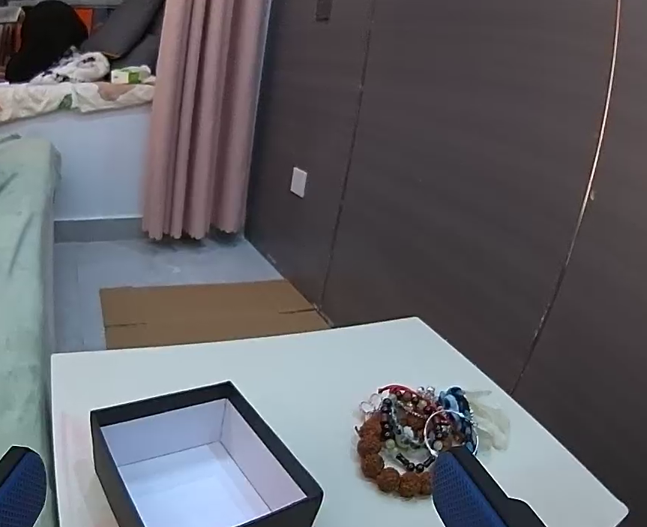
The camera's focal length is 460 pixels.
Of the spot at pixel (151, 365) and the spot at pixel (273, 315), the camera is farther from the spot at pixel (273, 315).
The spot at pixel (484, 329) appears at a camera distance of 0.94 m.
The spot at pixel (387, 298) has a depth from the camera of 1.22 m.
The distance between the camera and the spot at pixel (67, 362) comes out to 0.38 m.
